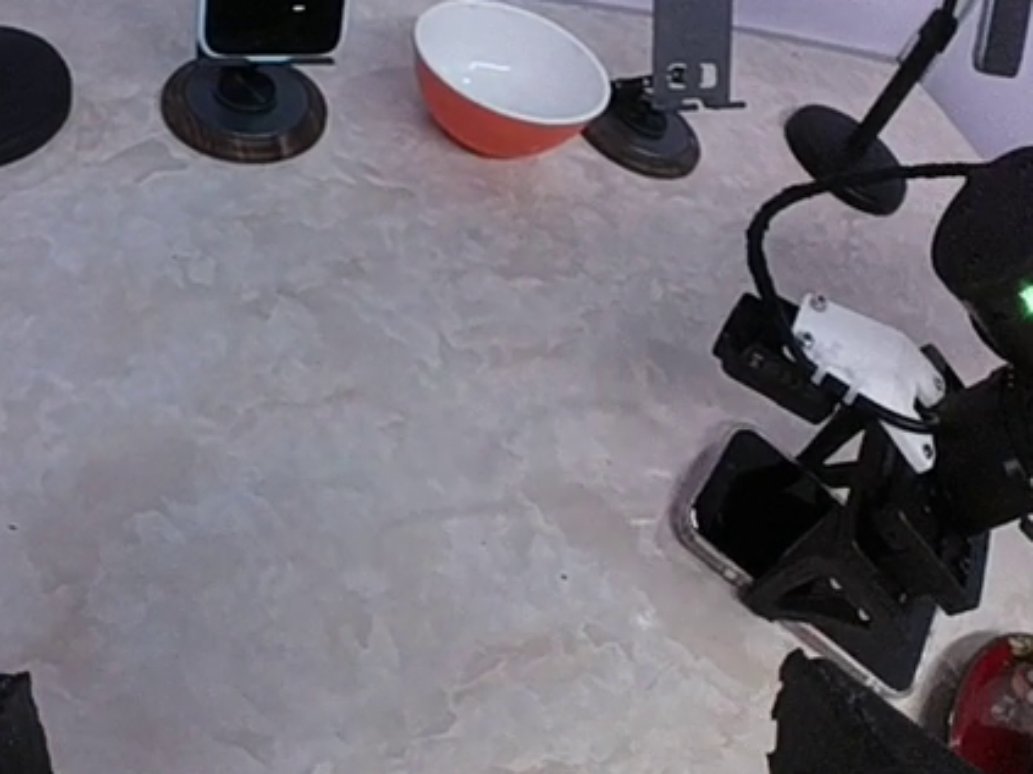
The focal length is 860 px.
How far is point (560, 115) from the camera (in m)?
0.494
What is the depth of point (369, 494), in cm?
34.3
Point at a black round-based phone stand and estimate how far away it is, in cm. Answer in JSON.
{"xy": [242, 113], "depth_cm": 45.4}
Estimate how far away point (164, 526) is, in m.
0.311
